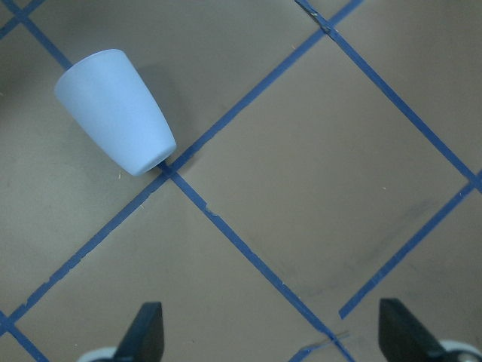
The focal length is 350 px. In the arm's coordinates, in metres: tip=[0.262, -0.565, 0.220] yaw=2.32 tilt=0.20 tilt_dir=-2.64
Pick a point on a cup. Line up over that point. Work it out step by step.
Cup: at (102, 90)
Spot straight below the gripper: (245, 254)
Error right in the image ≈ -0.130 m
Error up in the image ≈ 0.157 m
Image right, in the arm's axes = (cos(yaw), sin(yaw)) = (cos(2.32), sin(2.32)) = (-0.681, 0.732)
Image up, in the arm's axes = (-sin(yaw), cos(yaw)) = (-0.732, -0.681)
Move = error right × image right + error up × image up = -0.130 × (-0.681, 0.732) + 0.157 × (-0.732, -0.681) = (-0.026, -0.202) m
New position = tip + move = (0.262, -0.565) + (-0.026, -0.202) = (0.236, -0.767) m
Length of the move = √((-0.026)² + (-0.202)²) = 0.204 m
Lined up before moving (within 0.02 m)? 0.204 ≥ 0.02, so no
